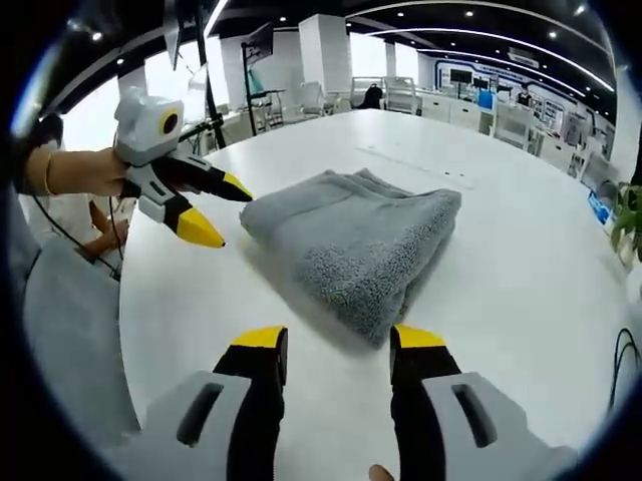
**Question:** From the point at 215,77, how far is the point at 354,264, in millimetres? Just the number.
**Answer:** 5129

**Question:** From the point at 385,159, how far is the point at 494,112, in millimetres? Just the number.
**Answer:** 2435

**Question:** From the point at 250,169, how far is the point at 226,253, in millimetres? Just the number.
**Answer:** 275

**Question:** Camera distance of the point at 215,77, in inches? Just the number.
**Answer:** 121.6

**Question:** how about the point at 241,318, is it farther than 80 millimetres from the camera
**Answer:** Yes.

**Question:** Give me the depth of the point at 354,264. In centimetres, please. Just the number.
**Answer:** 15.4

